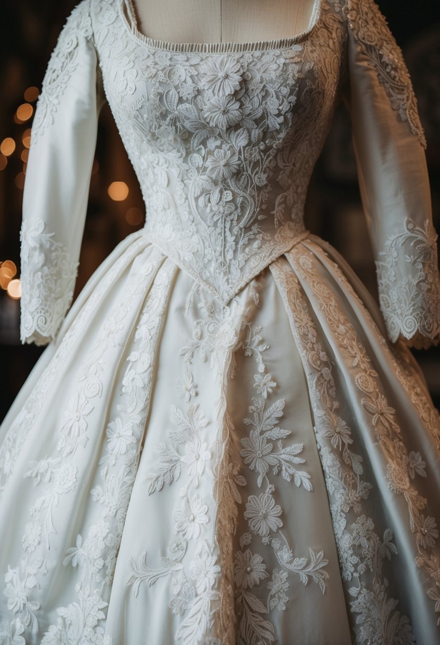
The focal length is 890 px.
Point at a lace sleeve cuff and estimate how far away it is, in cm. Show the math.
Pixel: (43, 283)
Edge pixels: (42, 220), (43, 343)
Apparent size = sqrt((43 - 42)**2 + (343 - 220)**2) = 123 px
True size ~ 17.5 cm
Distance = focal length * true size / apparent size = 890 * 17.5 / 123 = 126.6 cm
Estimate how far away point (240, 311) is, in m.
1.13
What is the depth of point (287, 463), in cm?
104.5
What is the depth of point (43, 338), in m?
1.26
